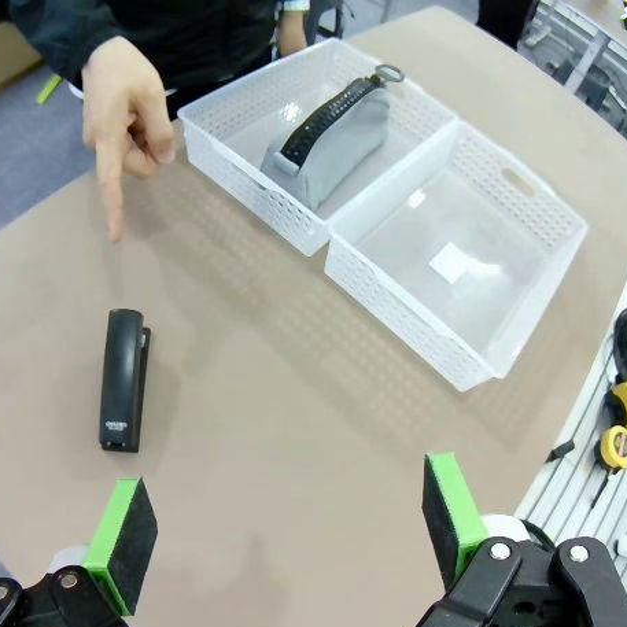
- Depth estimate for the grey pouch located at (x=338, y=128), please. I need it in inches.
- roughly 20.6 in
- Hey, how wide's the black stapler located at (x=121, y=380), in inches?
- roughly 1.4 in
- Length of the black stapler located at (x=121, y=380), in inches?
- roughly 4.6 in
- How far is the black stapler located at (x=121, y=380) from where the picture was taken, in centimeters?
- roughly 39.7 cm
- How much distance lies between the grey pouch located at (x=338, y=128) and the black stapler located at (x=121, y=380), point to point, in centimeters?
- roughly 36.2 cm
